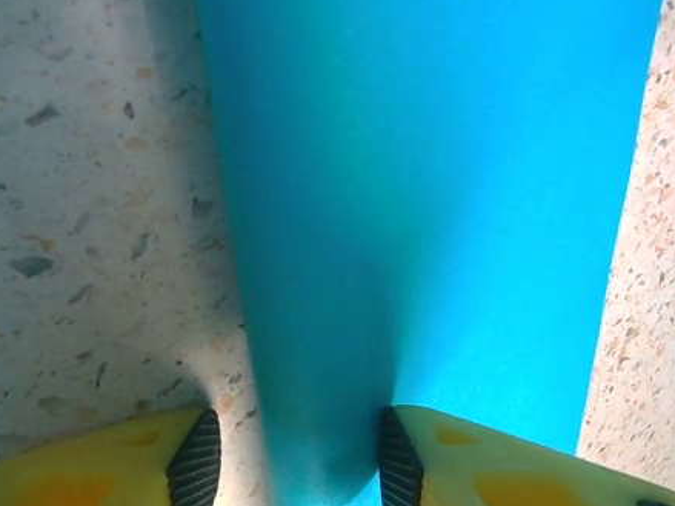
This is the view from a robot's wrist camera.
Which one is farther, camera-wise: the point at (495, 217) or the point at (369, 109)?
the point at (495, 217)

Which one is farther, camera-wise: the paper at (440, 122) or the point at (49, 80)?
the paper at (440, 122)

Which one is farther, camera-wise: the point at (62, 457) or the point at (374, 403)?
the point at (374, 403)

